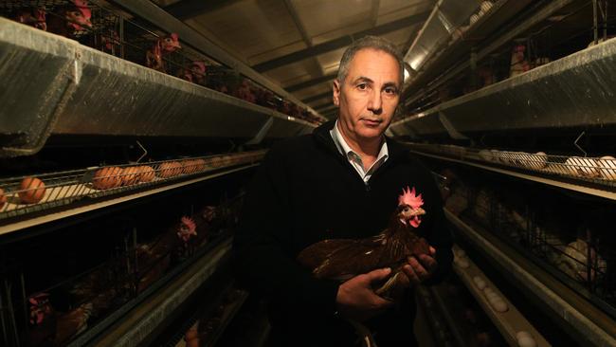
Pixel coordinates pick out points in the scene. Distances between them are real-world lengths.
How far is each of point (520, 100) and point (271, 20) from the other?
2455 millimetres

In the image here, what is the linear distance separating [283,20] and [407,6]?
2138 millimetres

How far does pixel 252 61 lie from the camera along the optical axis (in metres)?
4.33

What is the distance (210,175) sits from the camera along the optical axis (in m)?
2.17

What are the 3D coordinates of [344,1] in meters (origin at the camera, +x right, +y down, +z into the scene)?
(0.39, -1.83, 3.76)

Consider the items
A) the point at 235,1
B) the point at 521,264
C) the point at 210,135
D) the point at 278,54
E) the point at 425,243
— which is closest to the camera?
the point at 425,243

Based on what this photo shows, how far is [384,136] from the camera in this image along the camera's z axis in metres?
1.37

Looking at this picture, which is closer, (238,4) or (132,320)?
(132,320)

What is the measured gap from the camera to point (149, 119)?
1538mm

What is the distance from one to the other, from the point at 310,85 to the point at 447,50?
13.2 feet

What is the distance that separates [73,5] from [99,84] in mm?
436

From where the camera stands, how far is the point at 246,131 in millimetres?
3158

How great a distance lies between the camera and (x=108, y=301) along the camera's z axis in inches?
56.2

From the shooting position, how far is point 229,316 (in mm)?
2295

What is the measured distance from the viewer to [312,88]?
301 inches

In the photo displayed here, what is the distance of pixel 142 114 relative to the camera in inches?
57.2

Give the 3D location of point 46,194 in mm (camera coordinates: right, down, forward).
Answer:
(-711, 58, 962)

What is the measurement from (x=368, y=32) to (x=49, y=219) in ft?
16.7

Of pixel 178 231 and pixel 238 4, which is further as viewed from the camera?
pixel 238 4

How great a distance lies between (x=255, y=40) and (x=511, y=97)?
2.72 meters

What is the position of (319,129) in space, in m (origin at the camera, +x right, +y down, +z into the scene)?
(0.04, -0.16, 1.31)

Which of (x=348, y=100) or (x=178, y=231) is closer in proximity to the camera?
(x=348, y=100)

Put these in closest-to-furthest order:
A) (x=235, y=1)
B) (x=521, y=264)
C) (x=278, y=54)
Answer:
1. (x=521, y=264)
2. (x=235, y=1)
3. (x=278, y=54)
